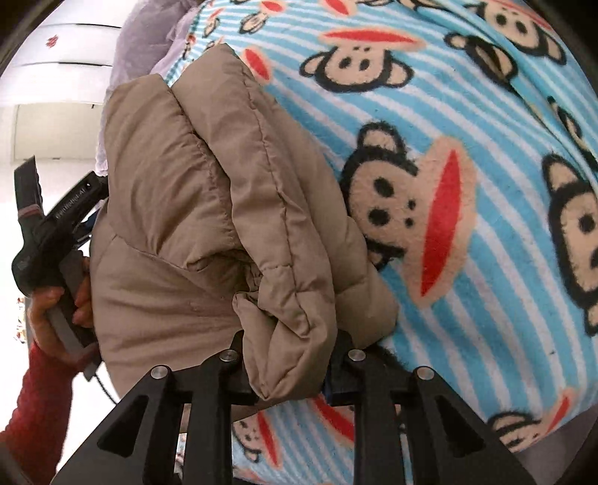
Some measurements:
Along the viewing direction, how far away is the surface at (203, 199)? Give it in m. -> 0.106
farther from camera: the surface at (208, 157) or the surface at (366, 383)? -> surface at (208, 157)
Can you tell how far the surface at (346, 401) is from the camera? Give it in m. -> 0.070
Which lies at the greater depth: the surface at (466, 356) or the surface at (192, 379)? -> surface at (466, 356)
Checking: how far is the surface at (326, 135) from my camera right now? Give it in m. -> 0.144
Measure the straight-line distance from the surface at (192, 379) to the surface at (346, 401). Give it in m. -> 0.057
